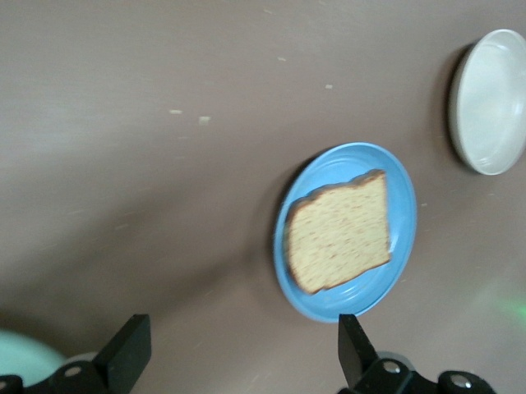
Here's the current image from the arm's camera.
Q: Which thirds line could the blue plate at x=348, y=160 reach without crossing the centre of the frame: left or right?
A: right
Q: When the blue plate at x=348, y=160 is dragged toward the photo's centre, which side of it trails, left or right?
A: right
